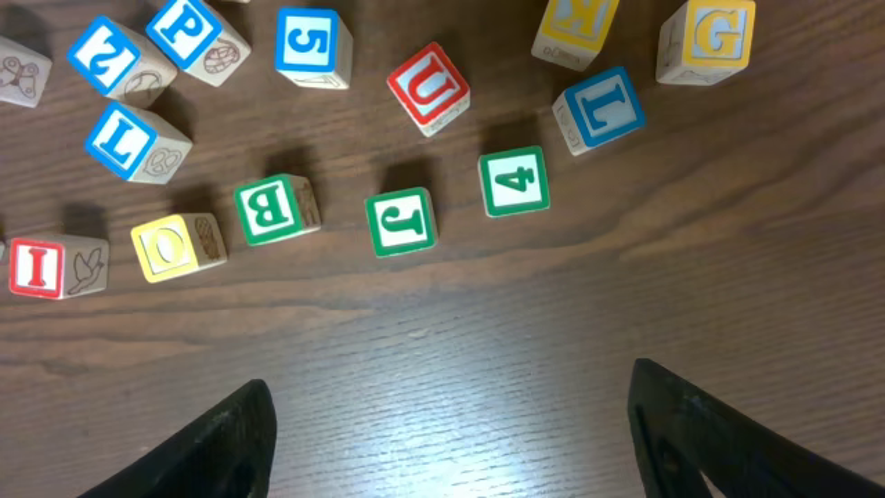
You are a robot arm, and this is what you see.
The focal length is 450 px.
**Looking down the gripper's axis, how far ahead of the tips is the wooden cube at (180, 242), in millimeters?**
135 millimeters

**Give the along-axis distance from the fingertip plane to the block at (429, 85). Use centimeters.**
15 centimeters

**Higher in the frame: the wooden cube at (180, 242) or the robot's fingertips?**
the wooden cube at (180, 242)

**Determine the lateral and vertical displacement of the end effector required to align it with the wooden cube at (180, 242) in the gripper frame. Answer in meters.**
left 0.13 meters; down 0.02 meters

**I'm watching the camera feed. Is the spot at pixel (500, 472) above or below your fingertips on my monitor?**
below

